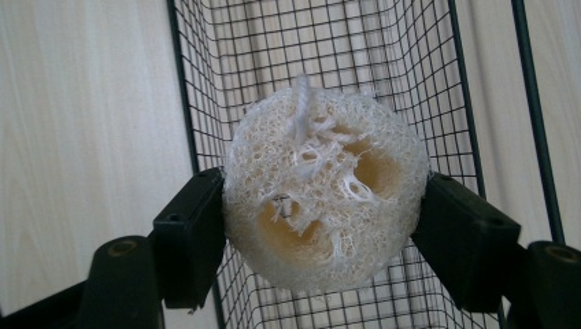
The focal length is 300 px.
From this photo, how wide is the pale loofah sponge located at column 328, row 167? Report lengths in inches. 2.0 in.
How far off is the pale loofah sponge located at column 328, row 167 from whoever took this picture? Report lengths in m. 0.071 m.
